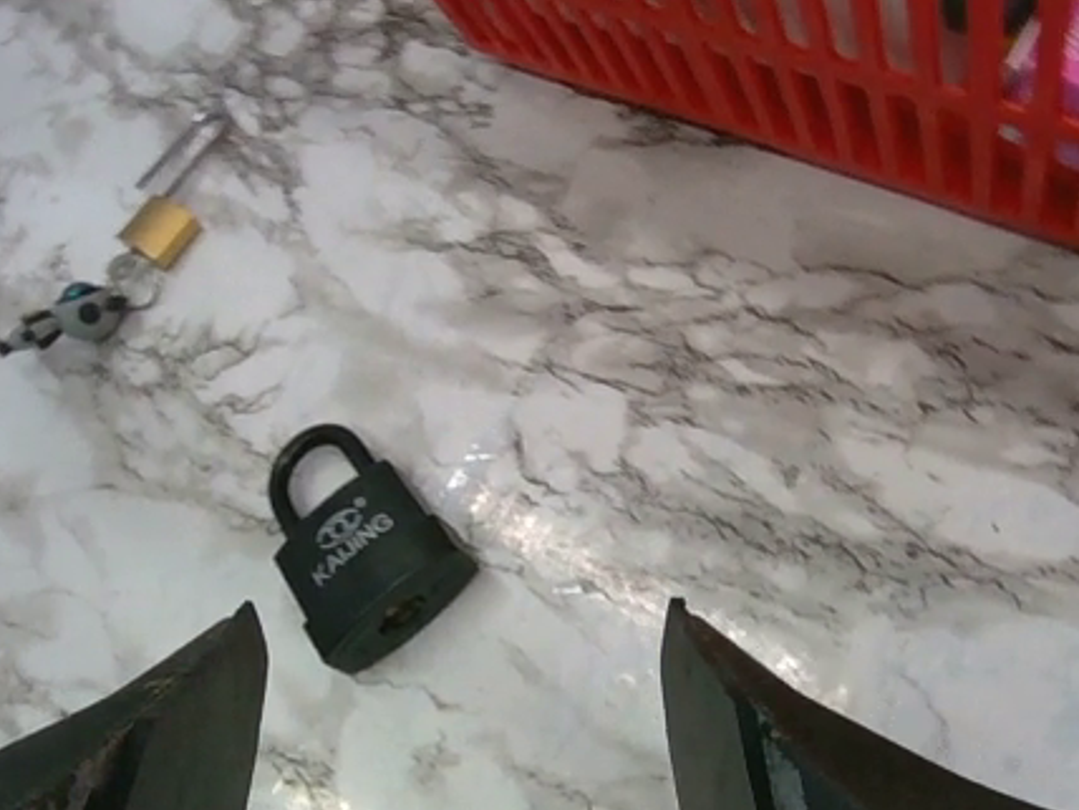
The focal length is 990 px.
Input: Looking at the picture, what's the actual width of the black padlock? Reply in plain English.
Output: I'd say 4.9 centimetres.
